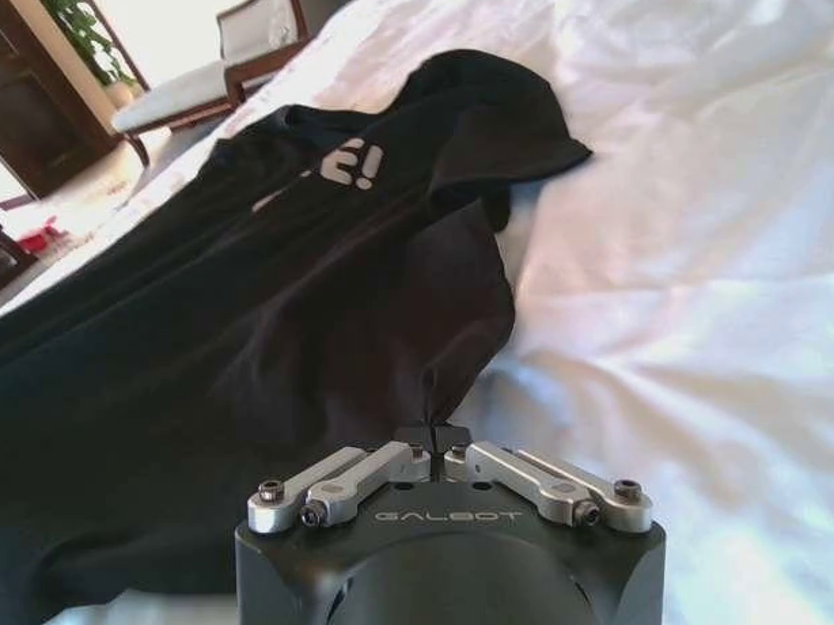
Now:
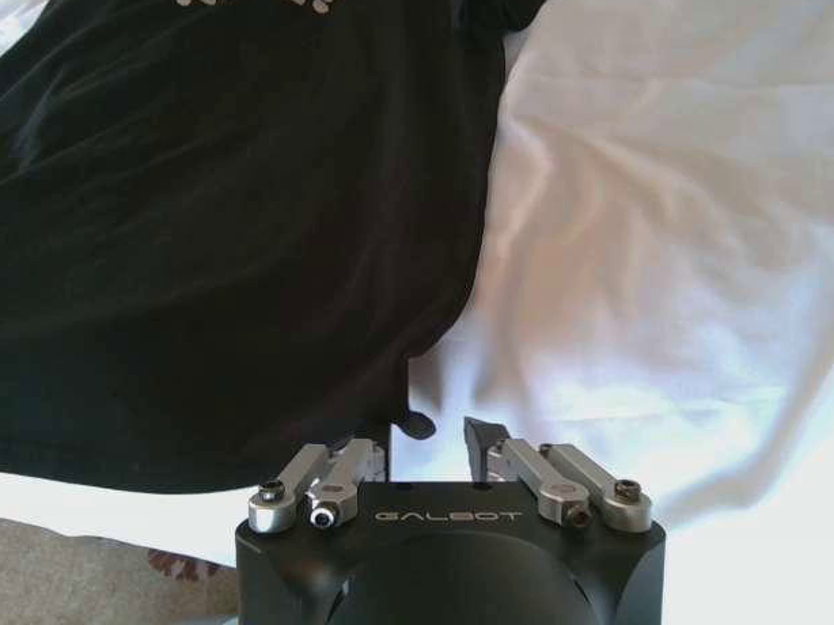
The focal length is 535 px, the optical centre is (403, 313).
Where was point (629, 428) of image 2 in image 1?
out of view
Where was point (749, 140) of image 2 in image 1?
[809, 355]
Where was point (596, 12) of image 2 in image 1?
[597, 209]
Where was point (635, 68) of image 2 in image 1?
[651, 273]
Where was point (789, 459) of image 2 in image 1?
out of view
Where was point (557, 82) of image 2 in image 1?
[567, 301]
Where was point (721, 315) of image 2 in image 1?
out of view
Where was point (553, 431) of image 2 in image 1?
out of view
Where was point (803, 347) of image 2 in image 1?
out of view
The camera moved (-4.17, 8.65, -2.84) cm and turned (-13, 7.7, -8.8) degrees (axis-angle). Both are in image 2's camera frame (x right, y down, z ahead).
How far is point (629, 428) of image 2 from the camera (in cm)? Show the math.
Match in image 1: out of view, so can't triangulate
Estimated depth ≈ 23.6 cm
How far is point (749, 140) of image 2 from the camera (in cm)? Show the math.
Match in image 1: (809, 355)
Lens distortion: small
Without the rotation = (809, 355) rotated by (13, -7.7, 8.8) degrees = (703, 286)
Parallax in y = 286 − 140 = 146 px
Pixels from centre = 286 − 313 = -27 px
Depth = (focal length × move down − pixels from centre × move ahead) / parallax = (535 × 8.65 − (-27) × (-2.84)) / 146 = (4627.75 − 76.68) / 146 = 4551.07 / 146 = 31.2 cm
